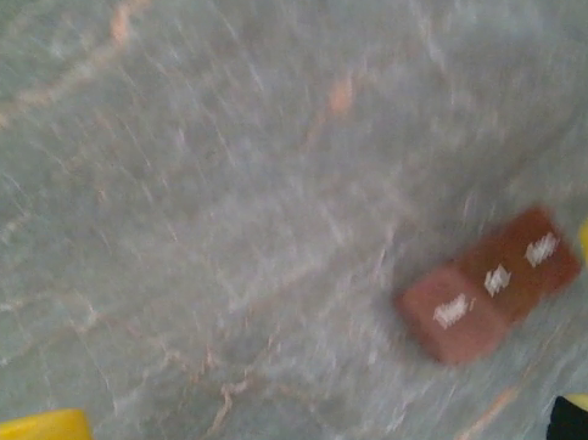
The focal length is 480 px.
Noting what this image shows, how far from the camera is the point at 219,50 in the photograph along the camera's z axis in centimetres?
24.4

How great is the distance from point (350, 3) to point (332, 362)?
0.187m

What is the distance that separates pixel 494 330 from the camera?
0.195m

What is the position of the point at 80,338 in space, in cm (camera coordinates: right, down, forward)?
(-9.0, 5.1, 20.4)

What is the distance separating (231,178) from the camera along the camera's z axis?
0.751ft

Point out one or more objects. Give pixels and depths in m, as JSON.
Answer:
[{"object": "pill box", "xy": [488, 285], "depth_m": 0.210}]

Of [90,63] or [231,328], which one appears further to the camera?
[90,63]

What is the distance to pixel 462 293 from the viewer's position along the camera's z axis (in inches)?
8.13

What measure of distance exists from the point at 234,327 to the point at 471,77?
0.598 feet

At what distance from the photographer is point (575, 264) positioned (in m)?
0.218

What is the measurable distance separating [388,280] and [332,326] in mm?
35

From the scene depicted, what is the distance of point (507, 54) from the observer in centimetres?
26.6

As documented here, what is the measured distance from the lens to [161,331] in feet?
0.685

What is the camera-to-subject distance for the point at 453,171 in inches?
9.65

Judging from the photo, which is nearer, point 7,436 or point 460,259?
point 7,436

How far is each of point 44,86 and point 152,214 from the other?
79 mm

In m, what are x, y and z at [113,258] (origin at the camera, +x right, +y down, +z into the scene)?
(-0.079, 0.017, 0.213)

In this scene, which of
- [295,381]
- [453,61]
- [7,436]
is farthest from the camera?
[453,61]
